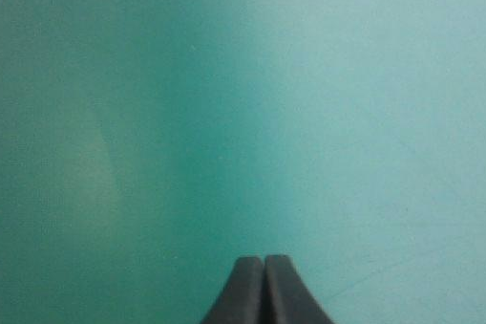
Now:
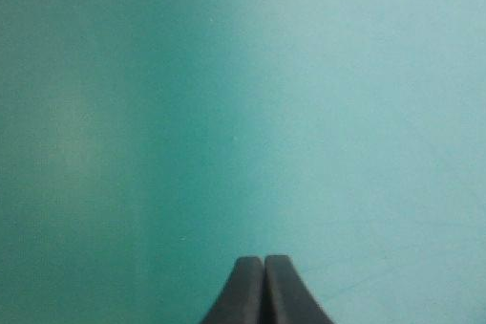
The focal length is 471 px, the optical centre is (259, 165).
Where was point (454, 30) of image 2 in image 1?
[429, 36]
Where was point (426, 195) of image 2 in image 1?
[408, 198]
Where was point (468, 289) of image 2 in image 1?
[454, 287]
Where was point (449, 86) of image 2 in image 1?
[426, 91]
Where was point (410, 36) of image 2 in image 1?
[385, 47]
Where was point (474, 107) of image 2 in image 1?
[451, 109]
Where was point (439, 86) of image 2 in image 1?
[416, 92]
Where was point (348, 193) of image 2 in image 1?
[333, 202]
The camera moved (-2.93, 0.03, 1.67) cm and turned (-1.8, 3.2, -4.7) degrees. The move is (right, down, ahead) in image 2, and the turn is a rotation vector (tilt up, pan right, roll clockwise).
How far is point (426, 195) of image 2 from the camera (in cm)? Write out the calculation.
Same point in image 1: (408, 198)
Lens distortion: small
With the camera's turn undone = (408, 198) rotated by (1.8, -3.2, 4.7) degrees = (377, 194)
Parallax in x = 377 − 426 = -49 px
Pixels from centre = 377 − 259 = 118 px
Depth = (focal length × move right − pixels from centre × move ahead) ÷ parallax = (471 × (-2.93) − 118 × 1.67) ÷ (-49) = (-1380.03 − 197.06) ÷ (-49) = -1577.09 ÷ (-49) = 32.2 cm
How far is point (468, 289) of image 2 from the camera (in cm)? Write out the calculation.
Same point in image 1: (454, 287)
Lens distortion: small
With the camera's turn undone = (454, 287) rotated by (1.8, -3.2, 4.7) degrees = (413, 283)
Parallax in x = 413 − 468 = -55 px
Pixels from centre = 413 − 259 = 154 px
Depth = (focal length × move right − pixels from centre × move ahead) ÷ parallax = (471 × (-2.93) − 154 × 1.67) ÷ (-55) = (-1380.03 − 257.18) ÷ (-55) = -1637.21 ÷ (-55) = 29.8 cm
